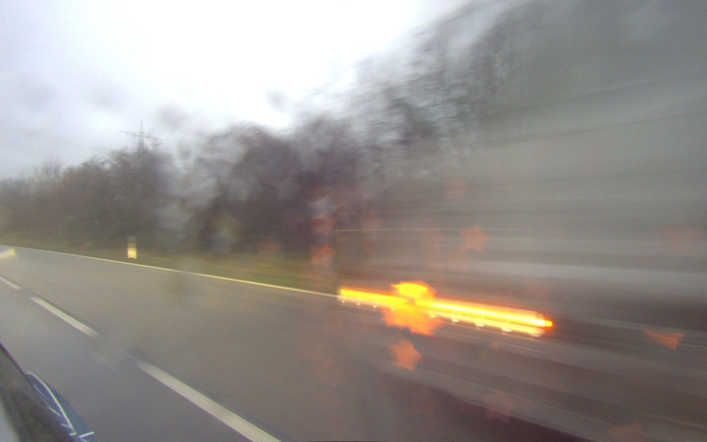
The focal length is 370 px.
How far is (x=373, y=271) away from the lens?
10.9 m

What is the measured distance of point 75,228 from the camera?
116 ft

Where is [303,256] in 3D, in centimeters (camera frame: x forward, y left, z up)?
(1365, 163, -134)

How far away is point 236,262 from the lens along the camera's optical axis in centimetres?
1472

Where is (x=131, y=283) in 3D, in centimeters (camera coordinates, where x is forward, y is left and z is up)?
(1022, 602, -171)

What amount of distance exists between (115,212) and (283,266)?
25791 mm

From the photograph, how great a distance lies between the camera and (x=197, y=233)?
2122 centimetres

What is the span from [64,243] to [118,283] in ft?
101

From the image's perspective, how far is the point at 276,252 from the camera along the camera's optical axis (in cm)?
1473

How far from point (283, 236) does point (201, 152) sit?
33.2 feet

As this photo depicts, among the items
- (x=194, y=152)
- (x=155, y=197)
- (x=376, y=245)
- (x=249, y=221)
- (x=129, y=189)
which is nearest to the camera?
(x=376, y=245)

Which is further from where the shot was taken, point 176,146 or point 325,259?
point 176,146

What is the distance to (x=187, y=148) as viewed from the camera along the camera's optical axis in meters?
23.0

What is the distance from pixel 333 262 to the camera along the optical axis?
12.3 metres

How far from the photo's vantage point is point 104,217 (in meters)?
33.0

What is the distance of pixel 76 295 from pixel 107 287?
3.02 feet

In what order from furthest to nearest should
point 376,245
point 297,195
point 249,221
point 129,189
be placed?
point 129,189
point 249,221
point 297,195
point 376,245

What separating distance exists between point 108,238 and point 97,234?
5.49 metres

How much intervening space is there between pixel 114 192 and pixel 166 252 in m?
16.1

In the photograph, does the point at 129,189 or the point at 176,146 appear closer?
the point at 176,146

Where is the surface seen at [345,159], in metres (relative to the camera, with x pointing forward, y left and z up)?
(14.44, 0.08, 2.30)

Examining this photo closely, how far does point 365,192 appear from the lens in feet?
54.1

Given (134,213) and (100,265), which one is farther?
(134,213)
